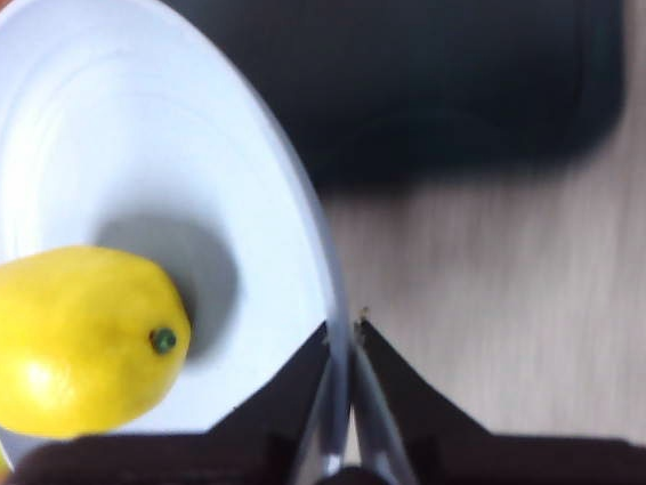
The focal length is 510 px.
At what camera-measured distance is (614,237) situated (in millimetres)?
176

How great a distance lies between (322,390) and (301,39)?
7.32 inches

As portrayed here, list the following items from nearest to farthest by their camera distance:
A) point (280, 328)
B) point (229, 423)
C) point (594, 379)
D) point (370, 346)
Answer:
point (229, 423), point (370, 346), point (280, 328), point (594, 379)

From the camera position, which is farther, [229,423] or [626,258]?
[626,258]

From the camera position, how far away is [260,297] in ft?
0.541

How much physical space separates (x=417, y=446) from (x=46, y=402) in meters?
0.133

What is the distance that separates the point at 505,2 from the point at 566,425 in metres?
0.158

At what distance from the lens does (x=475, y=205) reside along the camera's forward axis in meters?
0.203

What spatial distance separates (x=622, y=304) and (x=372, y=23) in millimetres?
148

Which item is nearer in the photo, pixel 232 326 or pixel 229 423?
pixel 229 423

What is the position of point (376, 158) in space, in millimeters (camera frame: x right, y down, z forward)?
(23, -36, 220)

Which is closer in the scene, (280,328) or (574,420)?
(280,328)

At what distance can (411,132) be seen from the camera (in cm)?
21.0

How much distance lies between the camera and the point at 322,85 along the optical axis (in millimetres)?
233

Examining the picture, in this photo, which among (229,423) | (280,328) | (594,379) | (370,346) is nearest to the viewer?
(229,423)

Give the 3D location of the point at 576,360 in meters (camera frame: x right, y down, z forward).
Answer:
(0.092, 0.043, 0.185)

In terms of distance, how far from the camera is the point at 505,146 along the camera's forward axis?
0.623 feet

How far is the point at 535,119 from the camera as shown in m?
0.183

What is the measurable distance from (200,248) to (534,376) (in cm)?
13.3

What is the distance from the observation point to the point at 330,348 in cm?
11.4

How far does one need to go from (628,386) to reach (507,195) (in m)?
0.079

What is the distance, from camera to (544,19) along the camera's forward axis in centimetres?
18.1

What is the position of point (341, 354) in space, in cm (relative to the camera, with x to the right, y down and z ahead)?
(0.4, 2.5, 11.3)
